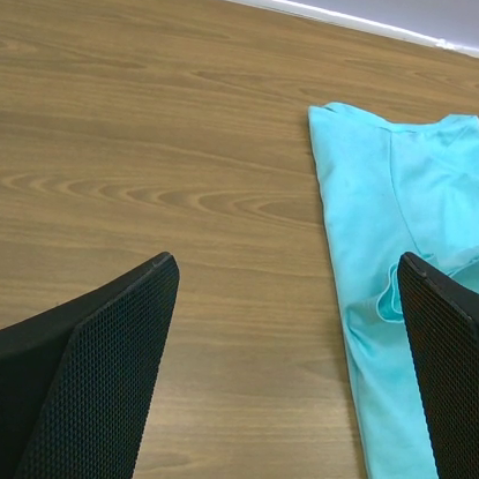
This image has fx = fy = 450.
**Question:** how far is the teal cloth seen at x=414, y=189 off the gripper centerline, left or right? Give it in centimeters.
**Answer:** From here, 12.4 cm to the right.

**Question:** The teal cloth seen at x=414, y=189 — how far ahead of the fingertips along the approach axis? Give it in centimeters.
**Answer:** Around 24.0 cm forward.

